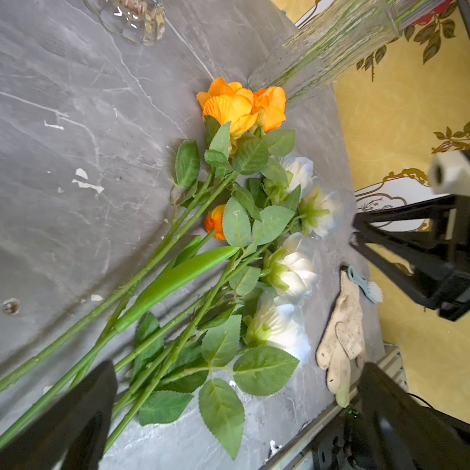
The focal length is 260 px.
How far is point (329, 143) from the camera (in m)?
0.594
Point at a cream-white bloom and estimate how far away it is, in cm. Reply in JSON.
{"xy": [277, 324], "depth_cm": 27.0}
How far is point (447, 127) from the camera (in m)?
0.585
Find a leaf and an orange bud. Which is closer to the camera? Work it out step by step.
Leaf: pixel (222, 410), depth ≈ 21.0 cm
Orange bud: pixel (214, 217), depth ≈ 28.0 cm
Comparison: 21.0 < 28.0
Closer: leaf
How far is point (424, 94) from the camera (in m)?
0.619
